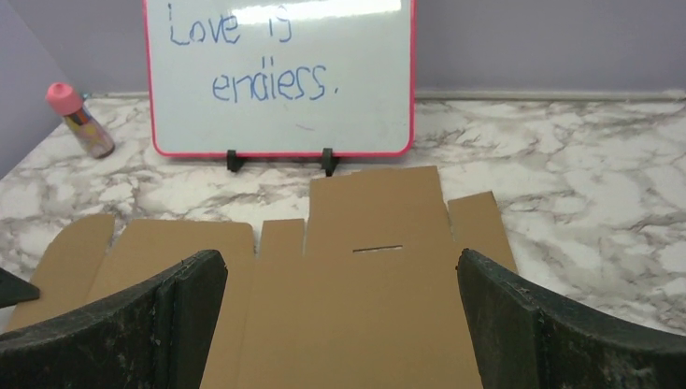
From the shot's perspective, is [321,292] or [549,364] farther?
[321,292]

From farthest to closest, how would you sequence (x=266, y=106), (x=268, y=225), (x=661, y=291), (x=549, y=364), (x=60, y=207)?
1. (x=60, y=207)
2. (x=266, y=106)
3. (x=268, y=225)
4. (x=661, y=291)
5. (x=549, y=364)

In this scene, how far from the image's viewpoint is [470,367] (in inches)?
14.87

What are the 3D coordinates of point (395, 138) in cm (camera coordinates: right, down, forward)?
(7.2, -7.5, 55.0)

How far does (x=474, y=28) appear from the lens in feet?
1.978

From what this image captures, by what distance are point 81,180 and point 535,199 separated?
0.709 metres

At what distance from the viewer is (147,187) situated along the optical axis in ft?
2.127

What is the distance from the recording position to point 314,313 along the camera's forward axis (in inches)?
17.55

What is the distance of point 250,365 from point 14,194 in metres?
0.568

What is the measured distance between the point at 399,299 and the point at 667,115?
18.34 inches

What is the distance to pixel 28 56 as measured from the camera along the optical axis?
2.705 ft

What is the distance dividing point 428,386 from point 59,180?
68.7 centimetres

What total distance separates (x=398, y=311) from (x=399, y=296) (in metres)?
0.018

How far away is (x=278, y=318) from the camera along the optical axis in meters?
0.450

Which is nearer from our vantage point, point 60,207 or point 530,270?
point 530,270

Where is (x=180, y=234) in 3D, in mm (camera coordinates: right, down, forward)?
(-225, 56, 567)

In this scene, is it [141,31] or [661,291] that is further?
[141,31]

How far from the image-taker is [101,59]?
0.838 meters

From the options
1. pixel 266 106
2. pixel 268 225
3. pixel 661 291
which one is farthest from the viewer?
pixel 266 106

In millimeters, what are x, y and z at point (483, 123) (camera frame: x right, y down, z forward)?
(212, -106, 608)

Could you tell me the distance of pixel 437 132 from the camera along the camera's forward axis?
2.014 feet

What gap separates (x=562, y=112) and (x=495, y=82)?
4.57 inches

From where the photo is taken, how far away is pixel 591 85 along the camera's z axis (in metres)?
0.619
